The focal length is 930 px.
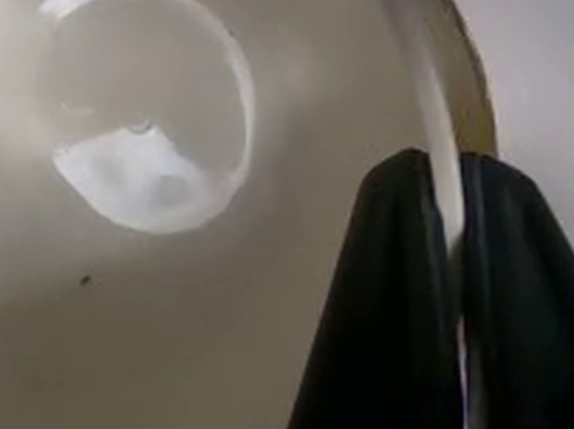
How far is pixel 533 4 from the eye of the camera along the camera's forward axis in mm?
241

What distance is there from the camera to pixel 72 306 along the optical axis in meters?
0.20

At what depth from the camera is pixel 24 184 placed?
0.20 meters

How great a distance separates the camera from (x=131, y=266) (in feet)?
0.66

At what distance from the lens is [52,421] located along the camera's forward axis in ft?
0.62

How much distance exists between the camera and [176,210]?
0.20 metres

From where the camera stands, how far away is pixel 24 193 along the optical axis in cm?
20.3

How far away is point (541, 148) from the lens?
9.26 inches
